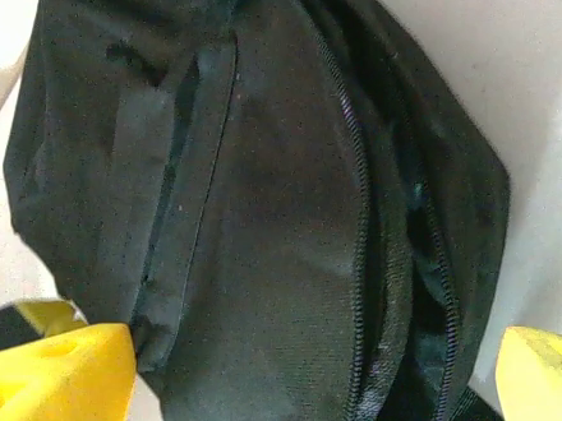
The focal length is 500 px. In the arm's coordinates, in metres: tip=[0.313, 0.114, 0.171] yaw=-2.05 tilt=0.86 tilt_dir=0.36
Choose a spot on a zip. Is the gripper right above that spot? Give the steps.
Zip: pixel (363, 248)
Going straight down, the gripper lands at: (555, 268)
Gap right in the image ≈ -0.026 m
Gap up in the image ≈ 0.013 m
Image right, in the arm's axes = (cos(yaw), sin(yaw)) = (cos(-2.05), sin(-2.05)) = (-0.461, -0.887)
Image up, in the arm's axes = (-sin(yaw), cos(yaw)) = (0.887, -0.461)
Move = gap right · image right + gap up · image up = -0.026 · (-0.461, -0.887) + 0.013 · (0.887, -0.461) = (0.024, 0.017) m
Goal = tip + move = (0.313, 0.114) + (0.024, 0.017) = (0.337, 0.131) m
Distance to move = √(0.024² + 0.017²) = 0.029 m
Lined up (within 0.02 m)? 0.029 ≥ 0.02, so no
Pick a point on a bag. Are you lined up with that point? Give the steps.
Bag: pixel (261, 184)
Going straight down, the gripper lands at: (555, 268)
Gap right in the image ≈ -0.097 m
Gap up in the image ≈ 0.034 m
Image right, in the arm's axes = (cos(yaw), sin(yaw)) = (cos(-2.05), sin(-2.05)) = (-0.461, -0.887)
Image up, in the arm's axes = (-sin(yaw), cos(yaw)) = (0.887, -0.461)
Move = gap right · image right + gap up · image up = -0.097 · (-0.461, -0.887) + 0.034 · (0.887, -0.461) = (0.075, 0.070) m
Goal = tip + move = (0.313, 0.114) + (0.075, 0.070) = (0.388, 0.184) m
Distance to move = √(0.075² + 0.070²) = 0.103 m
Lined up (within 0.02 m)? 0.103 ≥ 0.02, so no
